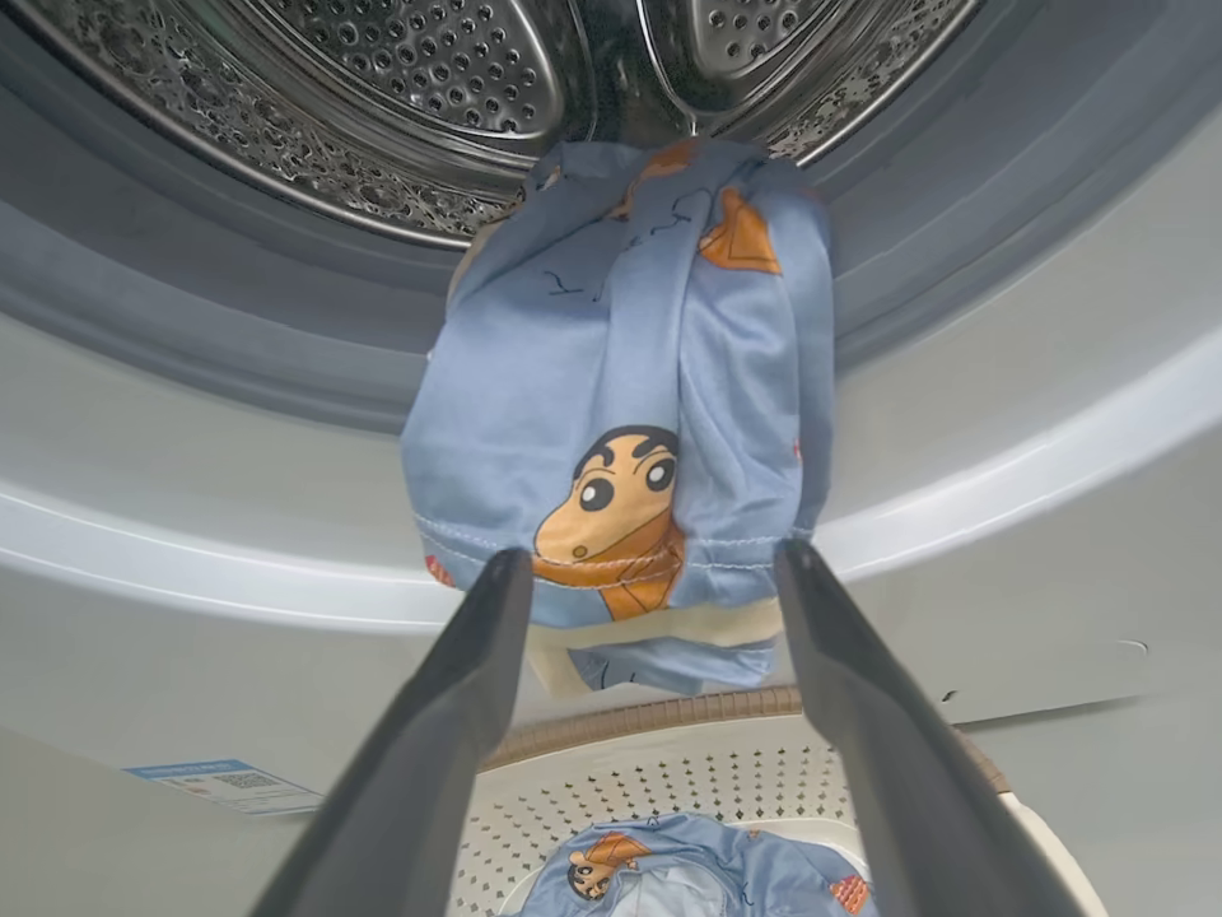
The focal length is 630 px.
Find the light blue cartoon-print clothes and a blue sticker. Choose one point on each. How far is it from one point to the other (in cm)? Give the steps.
Light blue cartoon-print clothes: at (628, 422), depth ≈ 14.3 cm
Blue sticker: at (205, 780), depth ≈ 32.5 cm
Difference in the image plane ≈ 28.8 cm
Depth difference = 32.5 − 14.3 = 18.2 cm
Straight-line distance = √(difference in the image plane² + depth difference²) = √(28.8² + 18.2²) = 34.1 cm
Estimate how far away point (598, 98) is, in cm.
40.0
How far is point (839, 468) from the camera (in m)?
0.204
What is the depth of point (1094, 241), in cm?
14.8
